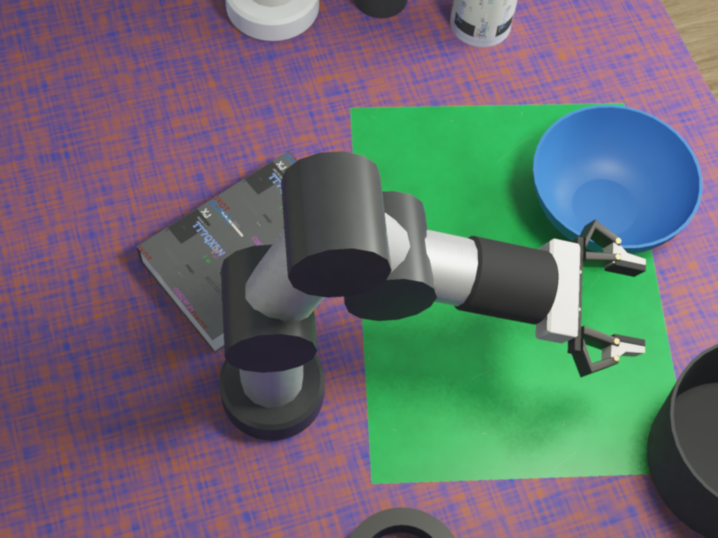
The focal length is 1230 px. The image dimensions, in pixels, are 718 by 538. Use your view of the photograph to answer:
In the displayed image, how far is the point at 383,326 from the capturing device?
4.019ft

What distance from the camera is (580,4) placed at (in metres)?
1.43

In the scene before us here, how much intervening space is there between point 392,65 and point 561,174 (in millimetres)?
231

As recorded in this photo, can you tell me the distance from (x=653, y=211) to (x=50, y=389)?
0.64m

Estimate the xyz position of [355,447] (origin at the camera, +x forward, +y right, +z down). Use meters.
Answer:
(1.164, -0.003, 0.169)

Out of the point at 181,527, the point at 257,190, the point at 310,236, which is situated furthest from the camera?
the point at 257,190

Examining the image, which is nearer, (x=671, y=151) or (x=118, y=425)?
(x=118, y=425)

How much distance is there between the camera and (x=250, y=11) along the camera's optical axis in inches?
53.68

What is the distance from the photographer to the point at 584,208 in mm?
1295

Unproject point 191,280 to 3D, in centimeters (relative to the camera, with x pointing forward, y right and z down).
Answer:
(120.6, -16.3, 1.1)

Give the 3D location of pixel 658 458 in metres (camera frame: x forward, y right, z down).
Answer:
(1.133, 0.275, 0.174)

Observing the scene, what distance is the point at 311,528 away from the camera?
1.12m

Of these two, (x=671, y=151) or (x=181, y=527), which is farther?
(x=671, y=151)

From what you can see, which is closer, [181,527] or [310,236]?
[310,236]

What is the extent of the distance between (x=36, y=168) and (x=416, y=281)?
513 mm

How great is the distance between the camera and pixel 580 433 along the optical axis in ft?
3.87

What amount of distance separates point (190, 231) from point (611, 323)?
432 millimetres

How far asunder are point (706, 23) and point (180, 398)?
168.5cm

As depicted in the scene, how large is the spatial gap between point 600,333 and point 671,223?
0.835ft

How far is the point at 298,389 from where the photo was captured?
3.752 ft

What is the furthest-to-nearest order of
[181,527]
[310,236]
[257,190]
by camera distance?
[257,190], [181,527], [310,236]

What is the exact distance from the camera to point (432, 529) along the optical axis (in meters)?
1.10

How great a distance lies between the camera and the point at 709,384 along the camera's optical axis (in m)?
1.21
